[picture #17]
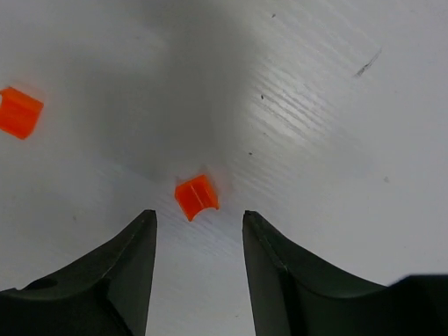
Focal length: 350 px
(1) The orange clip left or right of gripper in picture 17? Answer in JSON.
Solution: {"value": "left"}
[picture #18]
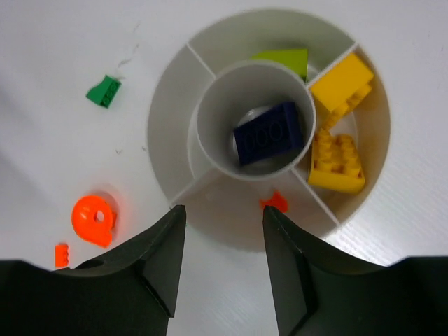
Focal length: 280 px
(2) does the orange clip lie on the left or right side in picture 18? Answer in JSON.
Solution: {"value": "left"}
